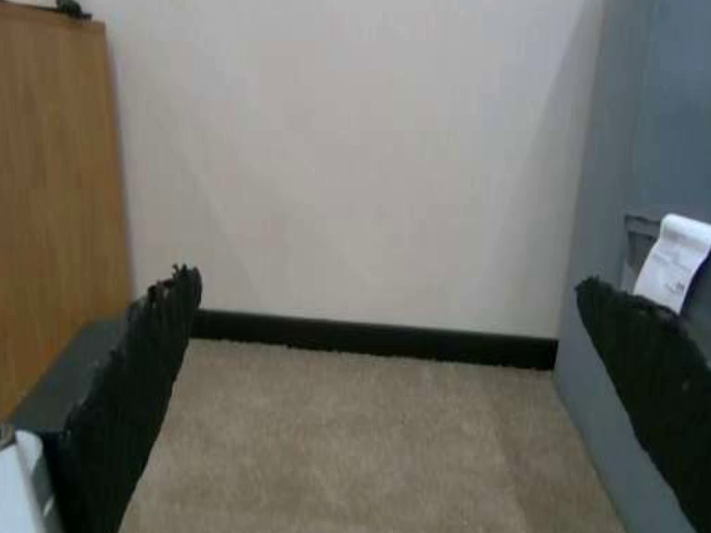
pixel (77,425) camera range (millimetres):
71
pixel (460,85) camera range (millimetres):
778
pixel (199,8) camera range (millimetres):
780
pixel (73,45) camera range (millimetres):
694
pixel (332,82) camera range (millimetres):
790
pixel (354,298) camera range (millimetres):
869
